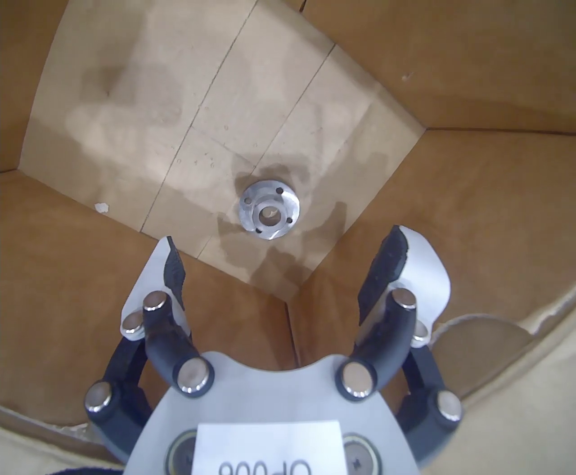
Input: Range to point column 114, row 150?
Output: 171 millimeters.
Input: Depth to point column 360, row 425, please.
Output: 48 millimeters.
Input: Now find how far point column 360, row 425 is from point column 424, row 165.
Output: 181 millimeters.
